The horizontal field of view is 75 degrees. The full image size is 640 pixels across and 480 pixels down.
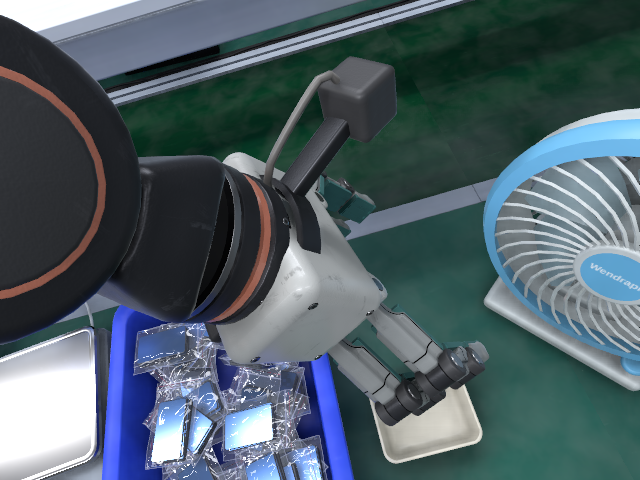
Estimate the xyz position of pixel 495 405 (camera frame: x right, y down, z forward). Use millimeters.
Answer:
(188, 177, 449)

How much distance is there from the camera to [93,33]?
30.7 cm

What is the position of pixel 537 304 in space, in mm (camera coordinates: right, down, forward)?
(235, 70, 453)

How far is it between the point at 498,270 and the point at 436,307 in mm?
92

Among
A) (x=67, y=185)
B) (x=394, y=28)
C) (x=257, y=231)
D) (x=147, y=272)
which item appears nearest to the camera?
(x=67, y=185)

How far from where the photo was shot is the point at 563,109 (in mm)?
642

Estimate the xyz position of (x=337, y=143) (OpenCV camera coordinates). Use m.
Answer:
(0.007, -0.040, 0.173)

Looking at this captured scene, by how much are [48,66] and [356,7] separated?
2.925ft

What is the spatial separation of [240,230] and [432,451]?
0.369 metres

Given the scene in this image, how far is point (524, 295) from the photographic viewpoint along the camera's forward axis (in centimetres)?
45.1

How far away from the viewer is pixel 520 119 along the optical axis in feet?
2.119

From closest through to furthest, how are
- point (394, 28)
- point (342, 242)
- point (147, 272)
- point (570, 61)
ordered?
point (147, 272) < point (342, 242) < point (570, 61) < point (394, 28)

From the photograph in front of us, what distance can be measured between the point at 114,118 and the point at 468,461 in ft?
1.510

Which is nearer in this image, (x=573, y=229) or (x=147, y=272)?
(x=147, y=272)

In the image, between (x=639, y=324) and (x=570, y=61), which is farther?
(x=570, y=61)

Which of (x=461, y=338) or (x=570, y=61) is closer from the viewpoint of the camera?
(x=461, y=338)

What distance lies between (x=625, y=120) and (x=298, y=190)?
0.274 metres

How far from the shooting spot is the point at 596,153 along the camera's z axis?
31.3 cm

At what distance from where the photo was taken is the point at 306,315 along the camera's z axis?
159 mm

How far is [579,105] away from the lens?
25.22 inches

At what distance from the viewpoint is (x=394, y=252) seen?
56.1 centimetres

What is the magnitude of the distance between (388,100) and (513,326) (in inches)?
15.94

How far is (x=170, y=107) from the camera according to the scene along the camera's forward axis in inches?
31.53
